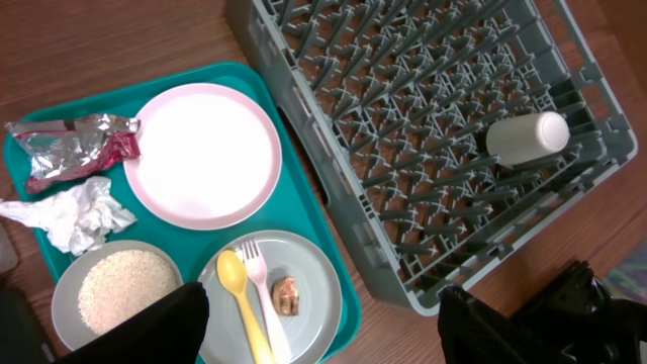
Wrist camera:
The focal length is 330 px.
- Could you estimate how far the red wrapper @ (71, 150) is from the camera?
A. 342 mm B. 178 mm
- A
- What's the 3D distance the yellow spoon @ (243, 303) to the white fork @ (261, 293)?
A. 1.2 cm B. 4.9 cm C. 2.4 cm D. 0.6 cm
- C
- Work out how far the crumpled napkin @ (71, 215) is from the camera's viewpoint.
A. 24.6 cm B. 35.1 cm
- B
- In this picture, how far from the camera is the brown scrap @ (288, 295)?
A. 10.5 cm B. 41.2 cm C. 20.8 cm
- B
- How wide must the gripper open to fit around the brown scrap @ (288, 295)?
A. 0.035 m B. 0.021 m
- A
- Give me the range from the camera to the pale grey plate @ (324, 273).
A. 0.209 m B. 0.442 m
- B
